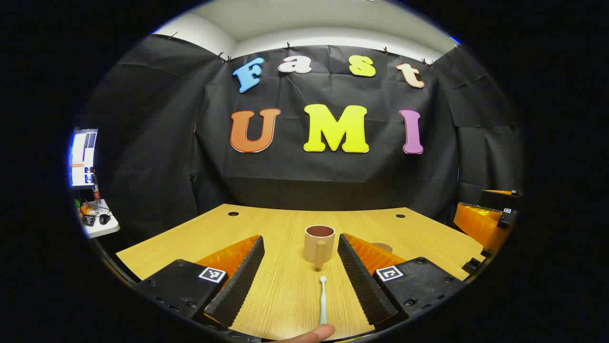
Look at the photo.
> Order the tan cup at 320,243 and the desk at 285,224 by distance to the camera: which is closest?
the tan cup
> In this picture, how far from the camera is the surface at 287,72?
76.9 centimetres
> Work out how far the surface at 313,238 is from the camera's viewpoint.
30.7 centimetres
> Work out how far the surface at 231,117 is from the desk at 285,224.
72.4 centimetres
